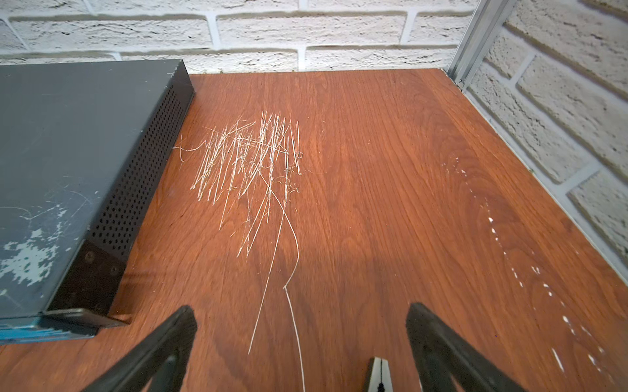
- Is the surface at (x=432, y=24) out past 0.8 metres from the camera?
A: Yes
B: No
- B
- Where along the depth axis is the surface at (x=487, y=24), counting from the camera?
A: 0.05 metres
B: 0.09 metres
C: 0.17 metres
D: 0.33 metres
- D
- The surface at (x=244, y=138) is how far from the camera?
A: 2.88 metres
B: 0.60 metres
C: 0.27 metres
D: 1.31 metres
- C
